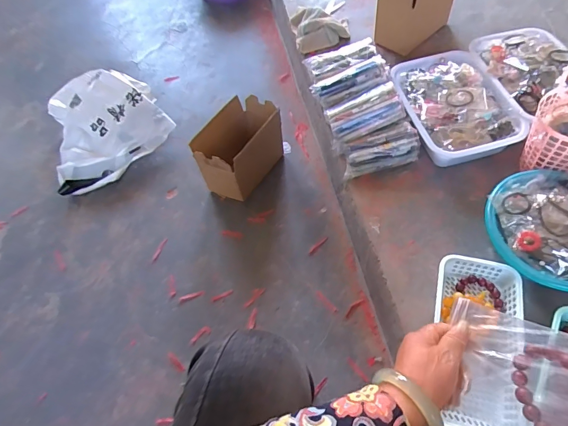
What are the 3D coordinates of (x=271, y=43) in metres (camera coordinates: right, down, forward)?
(-0.041, -0.597, 1.316)

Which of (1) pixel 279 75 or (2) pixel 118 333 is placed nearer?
(2) pixel 118 333

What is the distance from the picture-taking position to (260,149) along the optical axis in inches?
36.16

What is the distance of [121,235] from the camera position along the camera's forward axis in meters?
0.992

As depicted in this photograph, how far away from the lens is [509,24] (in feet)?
3.292

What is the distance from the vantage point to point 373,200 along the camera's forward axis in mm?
755

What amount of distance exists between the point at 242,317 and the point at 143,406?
26.1 cm

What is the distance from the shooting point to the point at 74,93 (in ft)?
3.355

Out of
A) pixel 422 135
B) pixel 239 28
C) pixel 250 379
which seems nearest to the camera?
pixel 250 379

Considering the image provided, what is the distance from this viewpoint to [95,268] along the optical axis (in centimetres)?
94.8

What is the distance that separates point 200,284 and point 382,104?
0.575 meters

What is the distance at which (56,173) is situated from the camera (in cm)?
99.4

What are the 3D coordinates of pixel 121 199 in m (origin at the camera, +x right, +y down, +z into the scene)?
(-0.438, -0.037, 1.049)

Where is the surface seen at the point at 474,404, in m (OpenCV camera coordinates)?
(0.292, 0.294, 0.550)

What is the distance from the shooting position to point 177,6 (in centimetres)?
148.3

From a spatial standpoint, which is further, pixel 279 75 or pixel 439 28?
pixel 279 75

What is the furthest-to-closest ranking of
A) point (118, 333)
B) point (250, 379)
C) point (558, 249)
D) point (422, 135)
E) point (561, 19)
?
point (561, 19), point (118, 333), point (422, 135), point (558, 249), point (250, 379)

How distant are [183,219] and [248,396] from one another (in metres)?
0.713

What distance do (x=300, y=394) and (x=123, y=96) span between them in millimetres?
952

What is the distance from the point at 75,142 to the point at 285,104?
0.585 m

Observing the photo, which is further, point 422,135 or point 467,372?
point 422,135

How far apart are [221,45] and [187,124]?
0.431m

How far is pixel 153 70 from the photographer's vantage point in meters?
1.267
